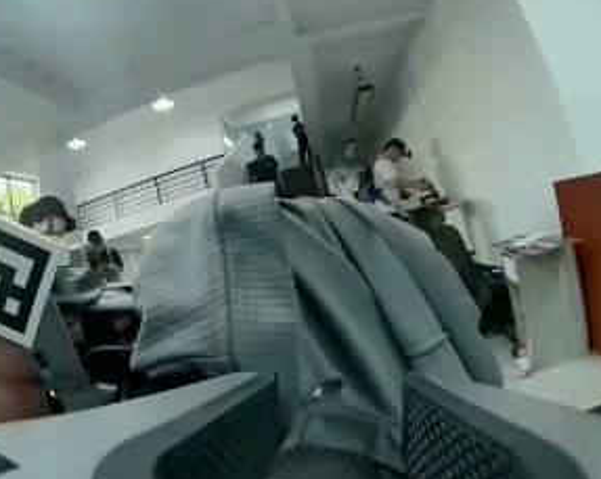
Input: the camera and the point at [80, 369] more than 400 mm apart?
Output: No
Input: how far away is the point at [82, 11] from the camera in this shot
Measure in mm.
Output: 1666 mm
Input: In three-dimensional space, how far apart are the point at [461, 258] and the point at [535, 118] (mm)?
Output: 995 mm
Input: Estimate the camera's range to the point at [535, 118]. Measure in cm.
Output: 154.4 cm
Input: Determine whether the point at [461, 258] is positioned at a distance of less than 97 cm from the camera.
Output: No
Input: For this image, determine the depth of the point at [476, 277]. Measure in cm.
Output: 177.2 cm
